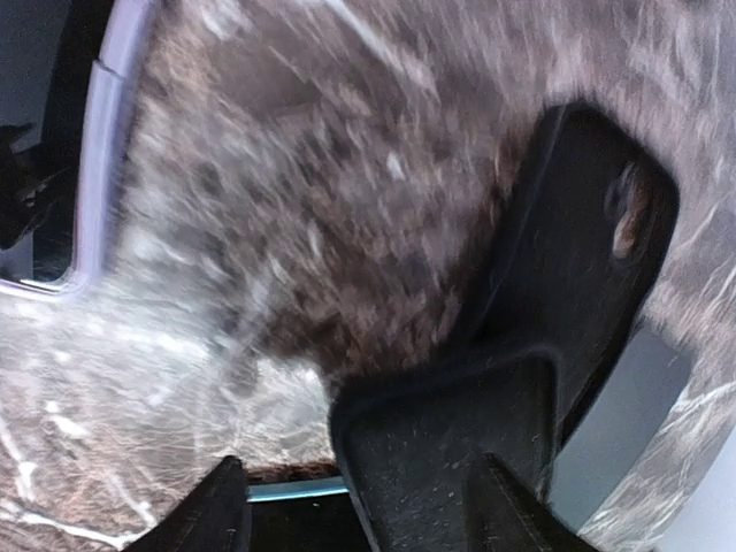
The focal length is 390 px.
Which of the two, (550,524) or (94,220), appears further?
(94,220)

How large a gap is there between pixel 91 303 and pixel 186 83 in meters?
0.07

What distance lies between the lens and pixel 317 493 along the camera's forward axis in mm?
135

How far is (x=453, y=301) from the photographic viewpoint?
0.12 m

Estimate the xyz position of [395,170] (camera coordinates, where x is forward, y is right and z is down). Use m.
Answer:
(0.110, 0.011, -0.030)

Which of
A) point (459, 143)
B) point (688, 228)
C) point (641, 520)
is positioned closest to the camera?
point (459, 143)

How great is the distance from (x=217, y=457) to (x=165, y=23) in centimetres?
14.2

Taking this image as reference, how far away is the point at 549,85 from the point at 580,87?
14 mm

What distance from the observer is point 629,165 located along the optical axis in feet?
0.38

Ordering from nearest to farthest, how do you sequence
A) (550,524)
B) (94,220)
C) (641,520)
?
(550,524) < (94,220) < (641,520)

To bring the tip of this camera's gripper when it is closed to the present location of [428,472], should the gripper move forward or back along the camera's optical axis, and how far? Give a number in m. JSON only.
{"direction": "forward", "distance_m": 0.034}

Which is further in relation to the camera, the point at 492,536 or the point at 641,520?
the point at 641,520

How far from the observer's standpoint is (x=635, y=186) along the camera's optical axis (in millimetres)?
120

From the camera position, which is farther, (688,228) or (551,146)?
(688,228)

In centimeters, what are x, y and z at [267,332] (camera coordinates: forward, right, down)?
(11.7, -2.7, 1.7)

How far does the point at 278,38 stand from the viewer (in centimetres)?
9.4

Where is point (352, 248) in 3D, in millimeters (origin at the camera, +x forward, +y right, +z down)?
(114, -1, -8)

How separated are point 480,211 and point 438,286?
0.03 meters

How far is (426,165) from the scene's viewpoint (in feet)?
0.36

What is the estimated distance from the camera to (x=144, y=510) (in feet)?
0.42

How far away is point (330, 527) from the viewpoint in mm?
140

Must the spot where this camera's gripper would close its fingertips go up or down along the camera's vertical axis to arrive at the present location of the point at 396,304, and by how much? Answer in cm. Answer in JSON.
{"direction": "up", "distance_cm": 4.4}

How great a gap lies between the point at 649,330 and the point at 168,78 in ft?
0.67

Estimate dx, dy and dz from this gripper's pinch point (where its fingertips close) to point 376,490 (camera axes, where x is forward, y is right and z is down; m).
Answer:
(0.031, 0.006, 0.023)

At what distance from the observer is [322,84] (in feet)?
0.33

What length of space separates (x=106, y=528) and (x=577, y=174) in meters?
0.24

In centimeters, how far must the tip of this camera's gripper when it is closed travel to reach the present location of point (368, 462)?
3.0
